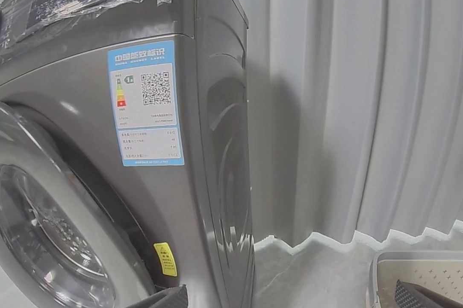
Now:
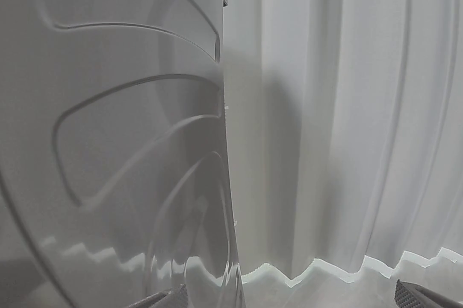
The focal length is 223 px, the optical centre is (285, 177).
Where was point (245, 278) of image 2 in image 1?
[255, 248]
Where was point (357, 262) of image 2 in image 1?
[348, 235]
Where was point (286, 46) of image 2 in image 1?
[289, 57]
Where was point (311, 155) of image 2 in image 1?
[309, 141]
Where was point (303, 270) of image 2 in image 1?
[303, 240]
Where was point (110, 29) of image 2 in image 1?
[217, 58]
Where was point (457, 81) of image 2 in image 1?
[430, 82]
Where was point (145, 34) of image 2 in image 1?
[224, 59]
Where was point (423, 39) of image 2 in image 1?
[399, 49]
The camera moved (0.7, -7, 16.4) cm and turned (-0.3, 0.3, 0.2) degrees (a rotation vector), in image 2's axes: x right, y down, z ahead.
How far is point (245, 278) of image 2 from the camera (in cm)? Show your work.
In image 1: (255, 248)
Lens distortion: too large to triangulate
Depth by eye ≈ 77.0 cm
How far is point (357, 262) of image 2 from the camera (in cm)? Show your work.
In image 1: (348, 235)
Lens distortion: too large to triangulate
Depth by eye ≈ 77.6 cm
